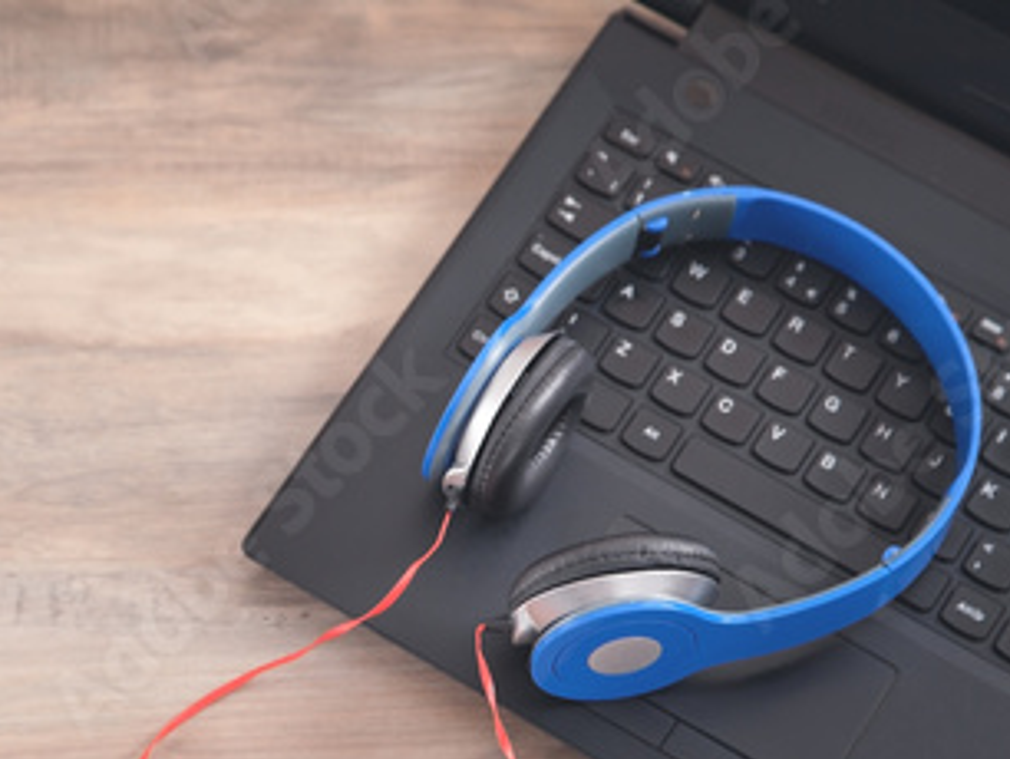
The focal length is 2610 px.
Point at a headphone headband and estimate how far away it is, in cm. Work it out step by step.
Pixel: (787, 618)
Edge pixels: (648, 691), (807, 202)
Apparent span = √((807 − 648)² + (691 − 202)²) = 514 px
Real span ≈ 16.8 cm
Depth = focal length × real span / apparent span = 2610 × 16.8 / 514 = 85.3 cm
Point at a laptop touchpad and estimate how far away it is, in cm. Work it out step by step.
Pixel: (790, 711)
Edge pixels: (651, 701), (882, 697)
Apparent span = √((882 − 651)² + (701 − 697)²) = 231 px
Real span ≈ 7.5 cm
Depth = focal length × real span / apparent span = 2610 × 7.5 / 231 = 84.7 cm
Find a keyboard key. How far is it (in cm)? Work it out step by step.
Pixel: (777, 506)
Edge pixels: (678, 453), (879, 562)
Apparent span = √((879 − 678)² + (562 − 453)²) = 229 px
Real span ≈ 7.6 cm
Depth = focal length × real span / apparent span = 2610 × 7.6 / 229 = 86.6 cm
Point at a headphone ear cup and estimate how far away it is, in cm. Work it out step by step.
Pixel: (612, 579)
Edge pixels: (513, 598), (714, 556)
Apparent span = √((714 − 513)² + (598 − 556)²) = 205 px
Real span ≈ 6.4 cm
Depth = focal length × real span / apparent span = 2610 × 6.4 / 205 = 81.5 cm
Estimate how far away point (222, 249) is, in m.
0.92
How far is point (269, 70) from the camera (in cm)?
94.1
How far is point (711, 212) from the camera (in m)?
0.86
